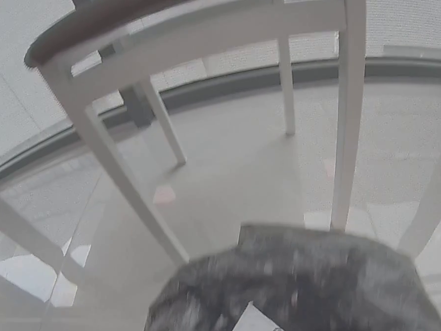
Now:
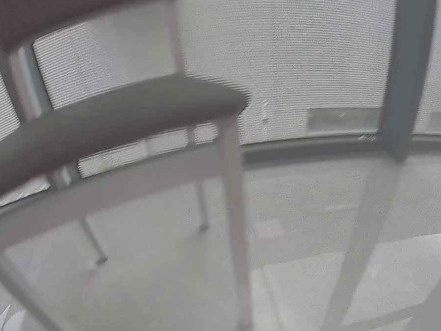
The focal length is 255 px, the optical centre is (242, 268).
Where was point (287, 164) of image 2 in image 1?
[374, 83]
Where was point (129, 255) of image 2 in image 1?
[209, 161]
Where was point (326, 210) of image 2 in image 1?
[417, 130]
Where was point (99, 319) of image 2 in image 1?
[177, 219]
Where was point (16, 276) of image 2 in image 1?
[105, 140]
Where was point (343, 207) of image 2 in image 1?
[436, 129]
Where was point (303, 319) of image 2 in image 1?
[396, 230]
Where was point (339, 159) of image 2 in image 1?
[429, 85]
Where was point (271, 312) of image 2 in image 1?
[362, 220]
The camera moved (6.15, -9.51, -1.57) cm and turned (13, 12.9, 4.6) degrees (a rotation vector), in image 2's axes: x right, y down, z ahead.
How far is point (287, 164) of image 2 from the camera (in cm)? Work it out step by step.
Match in image 1: (374, 83)
Lens distortion: too large to triangulate
Depth by eye ≈ 103.7 cm
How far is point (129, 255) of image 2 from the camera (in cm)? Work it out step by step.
Match in image 1: (209, 161)
Lens distortion: too large to triangulate
Depth by eye ≈ 73.1 cm
